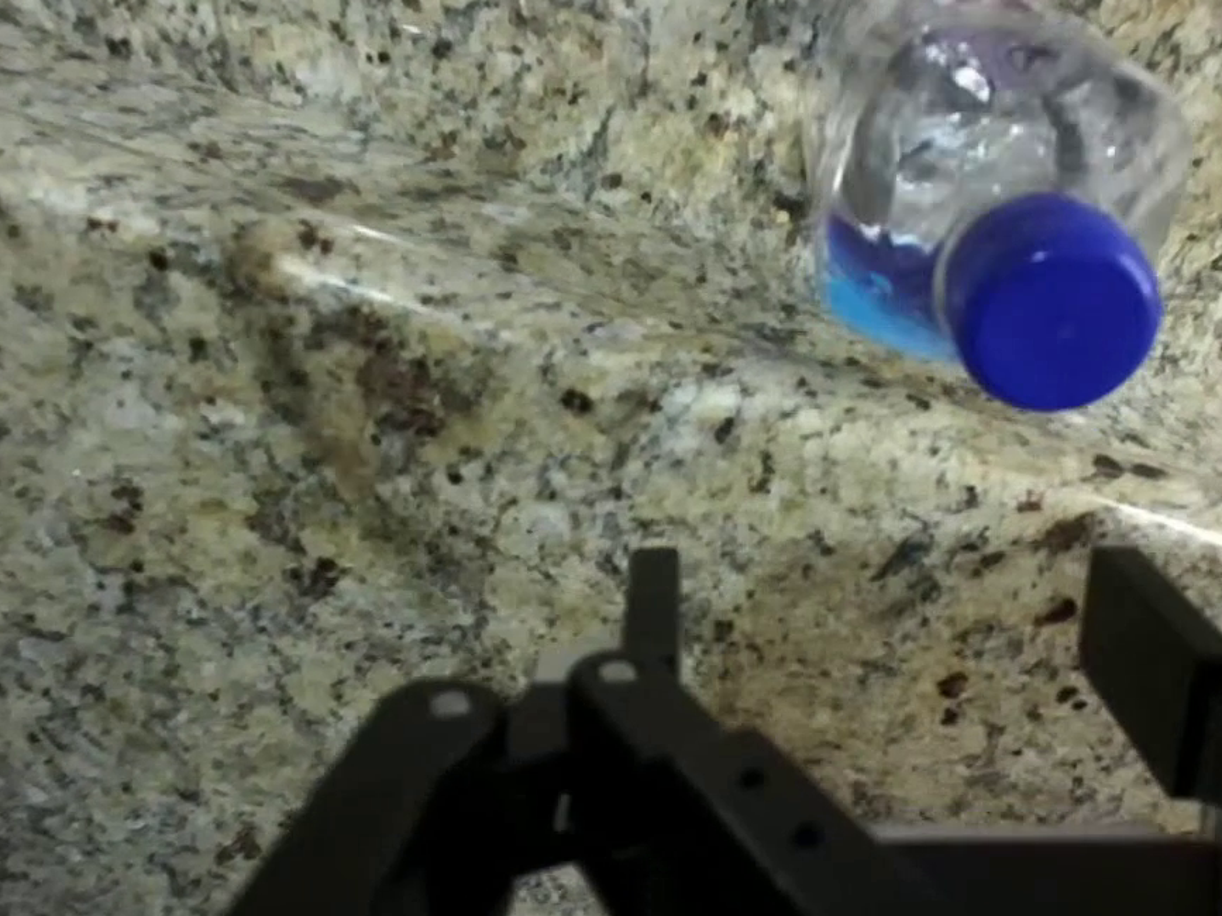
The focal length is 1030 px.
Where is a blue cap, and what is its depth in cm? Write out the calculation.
Pixel: (1050, 291)
Endpoints: (1002, 204), (1099, 398)
Span in pixels = sqrt((1099 - 1002)^2 + (398 - 204)^2) = 217 px
Actual span: about 3.5 cm
Depth = focal length * actual span / span in pixels = 1030 * 3.5 / 217 = 16.6 cm
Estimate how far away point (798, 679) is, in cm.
27.8
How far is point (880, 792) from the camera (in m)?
0.299
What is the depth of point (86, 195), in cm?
22.3
